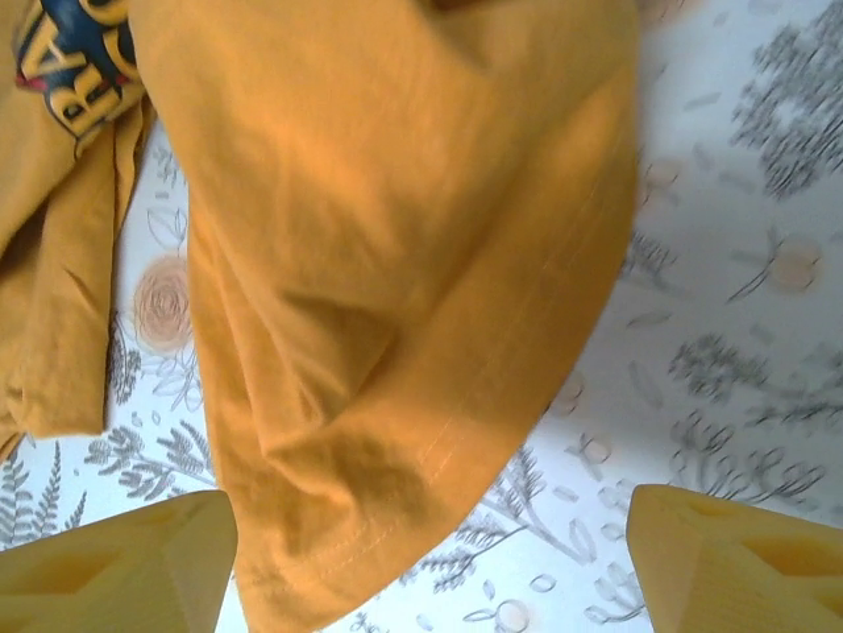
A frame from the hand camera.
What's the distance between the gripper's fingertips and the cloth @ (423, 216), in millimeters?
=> 70
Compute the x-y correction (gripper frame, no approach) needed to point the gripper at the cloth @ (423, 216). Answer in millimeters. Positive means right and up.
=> (-1, 40)
